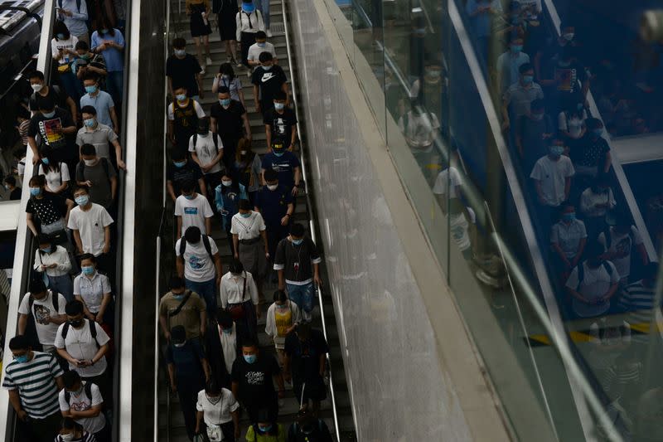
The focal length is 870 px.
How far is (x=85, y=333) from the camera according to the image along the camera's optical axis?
8.69 metres

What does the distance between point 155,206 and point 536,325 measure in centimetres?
981

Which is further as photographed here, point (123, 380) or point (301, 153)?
point (301, 153)

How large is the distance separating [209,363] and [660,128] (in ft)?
26.1

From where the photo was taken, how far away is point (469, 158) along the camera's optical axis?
2.62m

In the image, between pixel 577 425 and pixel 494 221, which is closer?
pixel 577 425

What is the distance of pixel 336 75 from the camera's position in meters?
6.58

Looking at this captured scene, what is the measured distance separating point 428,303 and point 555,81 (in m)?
1.44

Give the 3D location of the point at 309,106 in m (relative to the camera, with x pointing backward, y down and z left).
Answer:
(-10.67, -1.41, 0.27)

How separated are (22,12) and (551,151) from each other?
2379 centimetres

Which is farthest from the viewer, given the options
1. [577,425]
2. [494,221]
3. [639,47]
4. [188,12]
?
[188,12]

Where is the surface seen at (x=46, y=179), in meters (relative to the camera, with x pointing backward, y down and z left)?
(-10.20, -0.49, 3.35)

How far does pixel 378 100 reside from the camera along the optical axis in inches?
187

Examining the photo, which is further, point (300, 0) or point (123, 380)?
point (300, 0)

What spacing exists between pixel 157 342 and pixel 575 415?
27.8 feet

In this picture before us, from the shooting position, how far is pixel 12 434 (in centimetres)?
874

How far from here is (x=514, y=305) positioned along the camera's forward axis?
217 cm

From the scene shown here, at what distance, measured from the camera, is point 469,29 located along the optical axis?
257 cm

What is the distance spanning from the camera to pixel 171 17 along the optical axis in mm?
14156

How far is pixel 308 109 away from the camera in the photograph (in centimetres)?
1093

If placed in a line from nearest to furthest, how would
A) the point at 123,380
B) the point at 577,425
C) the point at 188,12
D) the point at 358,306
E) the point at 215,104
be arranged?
the point at 577,425 < the point at 358,306 < the point at 123,380 < the point at 215,104 < the point at 188,12

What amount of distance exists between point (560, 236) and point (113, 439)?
7778 mm

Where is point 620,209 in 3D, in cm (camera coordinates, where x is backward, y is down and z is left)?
(-139, -2, -46)
